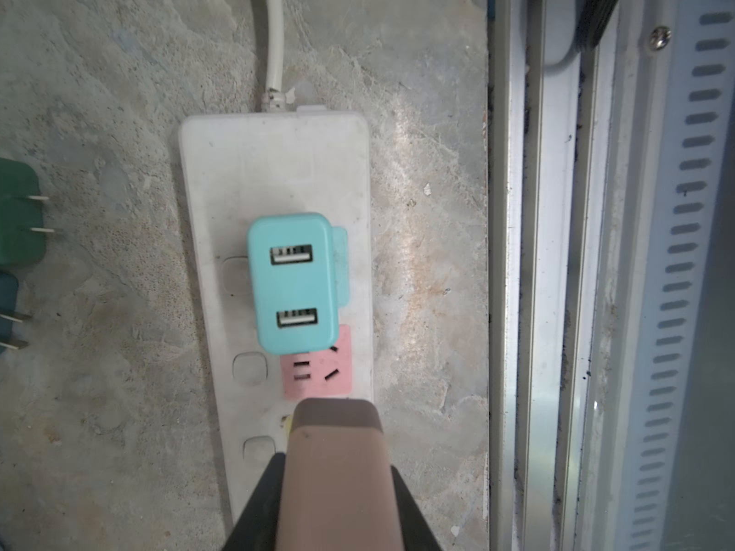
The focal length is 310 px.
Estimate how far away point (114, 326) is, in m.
0.164
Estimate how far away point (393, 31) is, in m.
0.150
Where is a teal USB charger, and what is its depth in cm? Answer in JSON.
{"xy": [294, 281], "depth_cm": 9.3}
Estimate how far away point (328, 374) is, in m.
0.150
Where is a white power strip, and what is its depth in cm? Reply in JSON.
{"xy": [263, 157], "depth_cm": 12.6}
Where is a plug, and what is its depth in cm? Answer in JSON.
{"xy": [335, 458], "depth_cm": 7.3}
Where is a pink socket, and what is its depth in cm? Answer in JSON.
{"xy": [317, 372], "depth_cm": 14.9}
